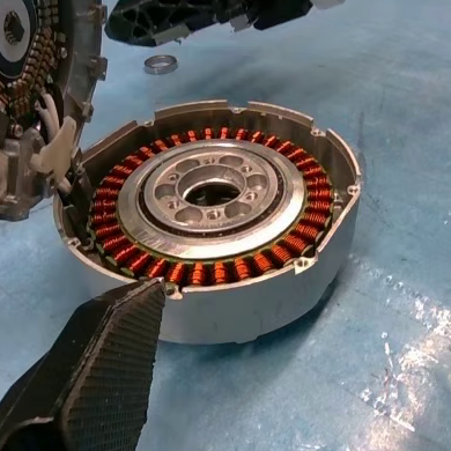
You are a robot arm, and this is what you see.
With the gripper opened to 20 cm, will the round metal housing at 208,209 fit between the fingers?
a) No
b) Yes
b
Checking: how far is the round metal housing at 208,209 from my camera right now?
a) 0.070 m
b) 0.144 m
b
